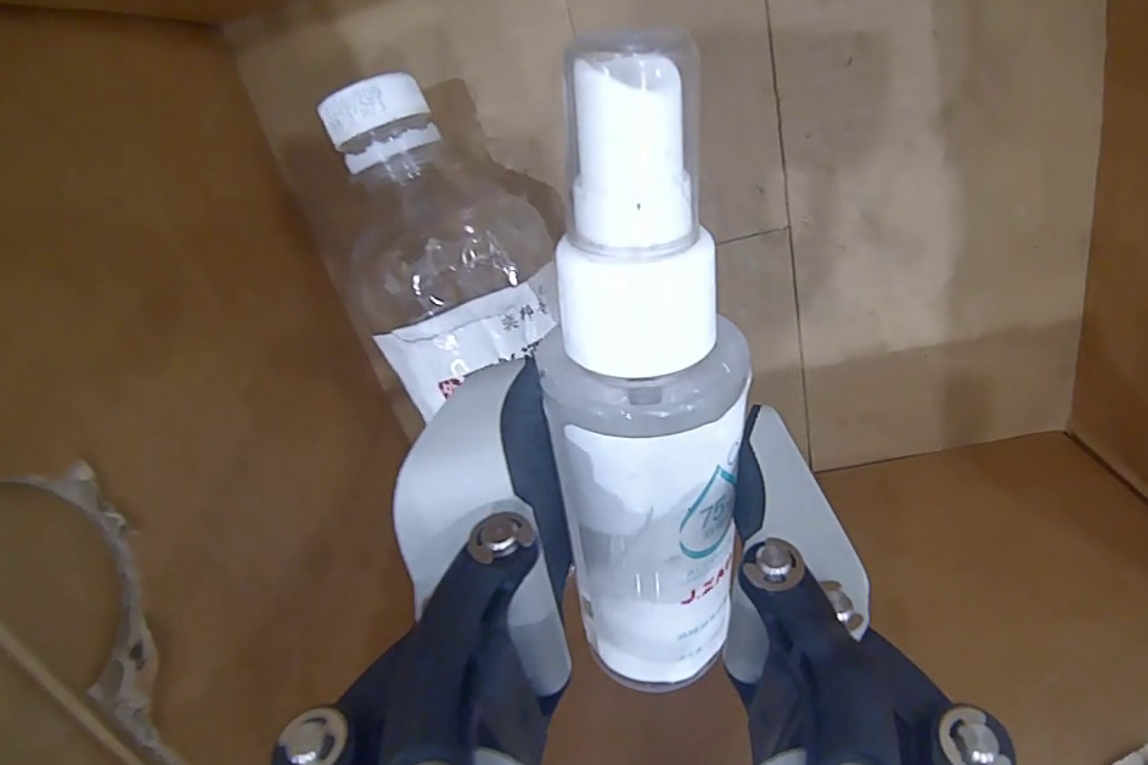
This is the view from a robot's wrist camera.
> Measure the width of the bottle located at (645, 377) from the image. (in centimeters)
about 4 cm
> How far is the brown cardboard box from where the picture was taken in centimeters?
about 20 cm
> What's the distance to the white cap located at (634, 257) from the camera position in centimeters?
about 9 cm
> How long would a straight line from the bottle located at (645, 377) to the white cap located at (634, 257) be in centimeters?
about 2 cm
